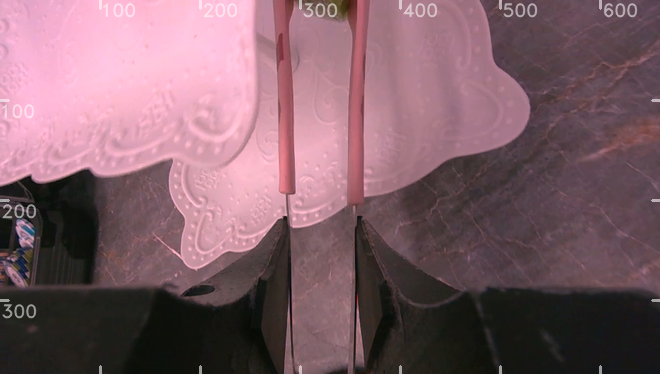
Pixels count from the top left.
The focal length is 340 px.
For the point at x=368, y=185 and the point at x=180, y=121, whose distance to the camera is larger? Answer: point at x=368, y=185
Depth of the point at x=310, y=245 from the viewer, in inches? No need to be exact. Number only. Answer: 9
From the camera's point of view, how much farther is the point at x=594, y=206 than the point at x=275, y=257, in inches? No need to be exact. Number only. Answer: 2
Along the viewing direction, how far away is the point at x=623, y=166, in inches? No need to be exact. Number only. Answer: 6
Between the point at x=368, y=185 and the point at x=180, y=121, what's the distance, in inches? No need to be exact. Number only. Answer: 5
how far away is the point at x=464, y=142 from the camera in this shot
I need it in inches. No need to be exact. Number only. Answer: 7
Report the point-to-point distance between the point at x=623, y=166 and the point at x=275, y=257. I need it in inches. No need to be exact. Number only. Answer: 6
